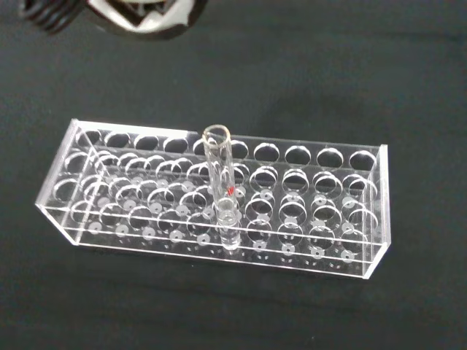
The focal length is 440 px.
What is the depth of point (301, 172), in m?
0.370
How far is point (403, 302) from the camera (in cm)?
34.6
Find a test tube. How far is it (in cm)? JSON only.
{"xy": [216, 135], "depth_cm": 25.7}
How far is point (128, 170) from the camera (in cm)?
39.3
